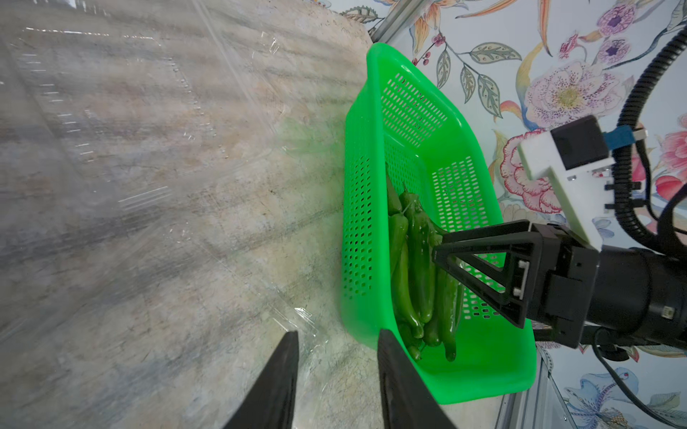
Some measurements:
How far must you still advance to be level with the bright green perforated basket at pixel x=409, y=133?
37.3 cm
My fingers vs the bright green perforated basket: how far apart, left to right?
12.1 cm to the right
